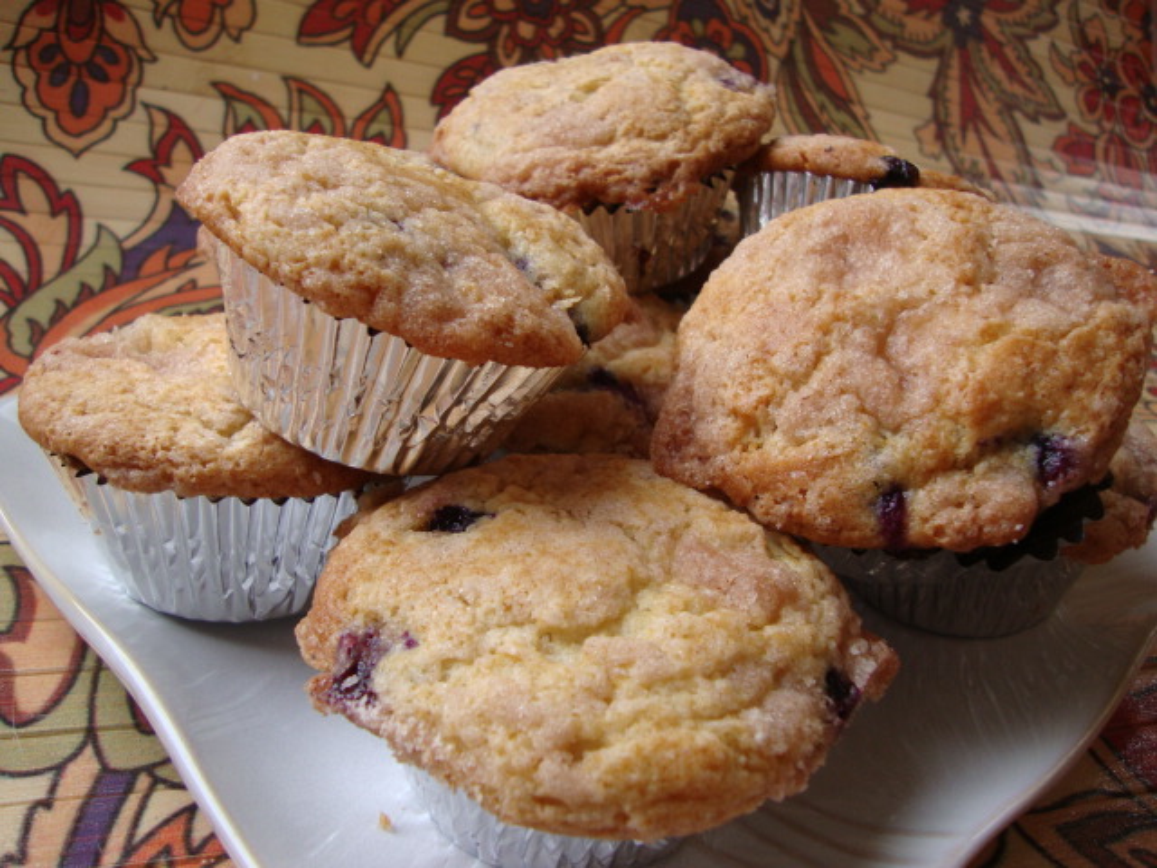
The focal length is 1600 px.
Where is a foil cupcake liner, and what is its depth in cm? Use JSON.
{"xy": [362, 382], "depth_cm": 26.1}
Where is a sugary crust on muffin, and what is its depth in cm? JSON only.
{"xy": [590, 646], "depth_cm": 24.2}
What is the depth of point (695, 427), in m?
0.277
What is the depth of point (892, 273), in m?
0.279
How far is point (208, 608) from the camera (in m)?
0.305
